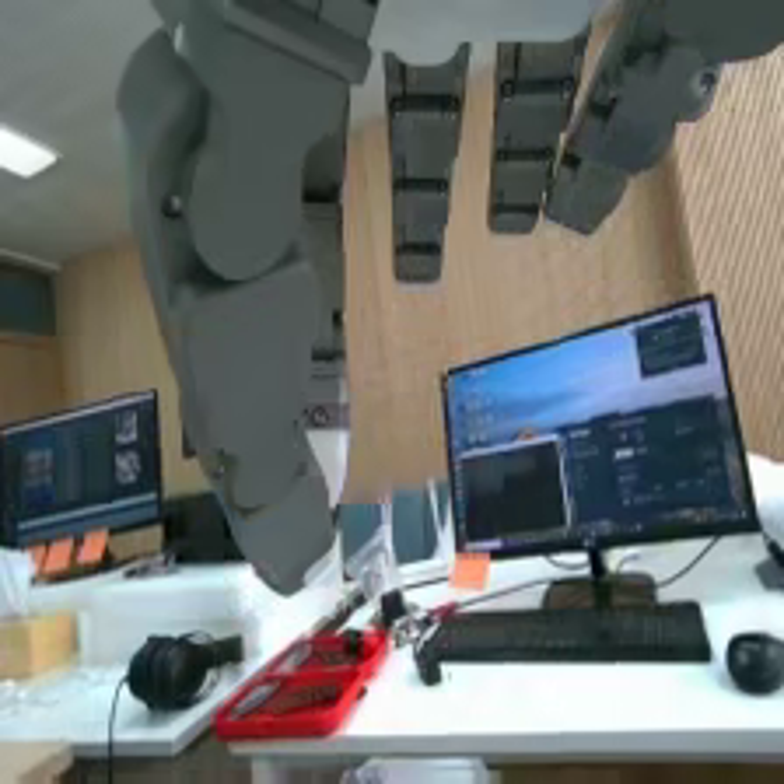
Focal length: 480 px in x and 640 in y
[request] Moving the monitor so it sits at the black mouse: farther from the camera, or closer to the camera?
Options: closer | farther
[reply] closer
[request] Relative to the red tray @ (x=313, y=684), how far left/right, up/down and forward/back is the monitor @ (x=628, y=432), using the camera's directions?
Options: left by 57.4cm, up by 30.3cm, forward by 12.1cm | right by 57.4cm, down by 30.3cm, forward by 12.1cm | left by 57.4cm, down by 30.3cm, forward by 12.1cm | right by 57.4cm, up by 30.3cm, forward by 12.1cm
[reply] right by 57.4cm, up by 30.3cm, forward by 12.1cm
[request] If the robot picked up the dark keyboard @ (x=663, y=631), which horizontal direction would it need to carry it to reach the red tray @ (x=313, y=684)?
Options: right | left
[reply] left
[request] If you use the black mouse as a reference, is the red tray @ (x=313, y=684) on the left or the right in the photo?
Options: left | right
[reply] left
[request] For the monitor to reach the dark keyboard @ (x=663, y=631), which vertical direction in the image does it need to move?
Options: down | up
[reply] down
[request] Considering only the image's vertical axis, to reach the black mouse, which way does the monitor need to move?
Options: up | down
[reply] down
